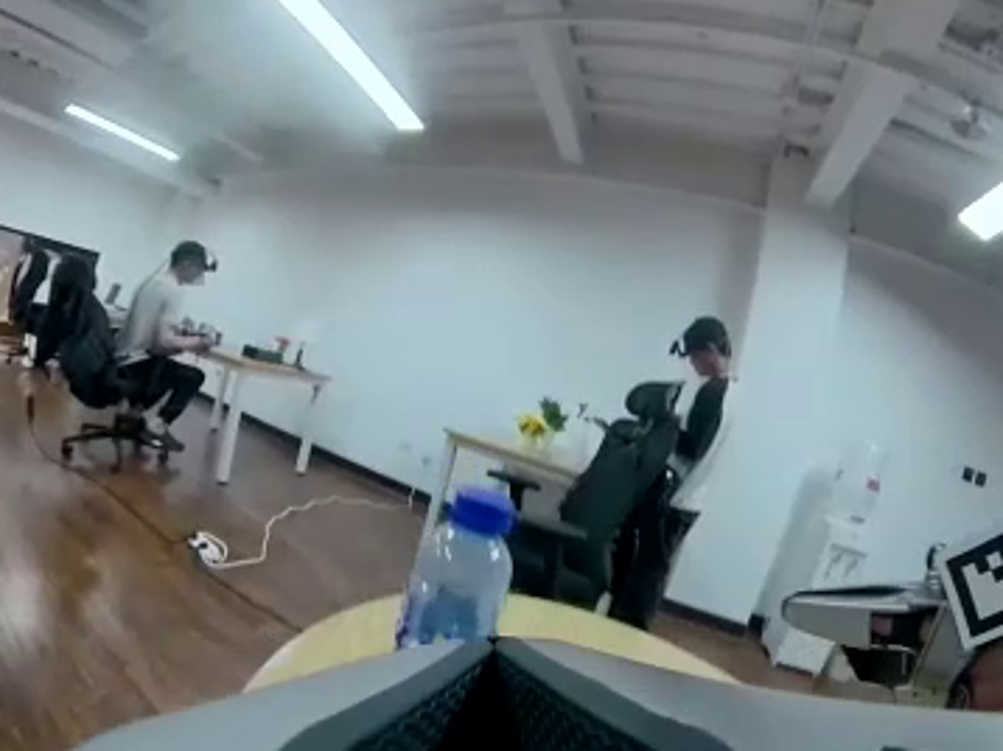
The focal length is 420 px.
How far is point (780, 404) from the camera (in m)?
2.190
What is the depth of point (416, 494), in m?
3.152
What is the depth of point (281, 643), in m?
1.238
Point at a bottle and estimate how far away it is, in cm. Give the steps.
Position in the image: (458, 570)
Opposite edges: (416, 560), (510, 579)
Apparent size = √((510 - 416)² + (579 - 560)²) = 96 px
True size ≈ 6.1 cm
Depth = focal length · true size / apparent size = 420 · 6.1 / 96 = 26.7 cm
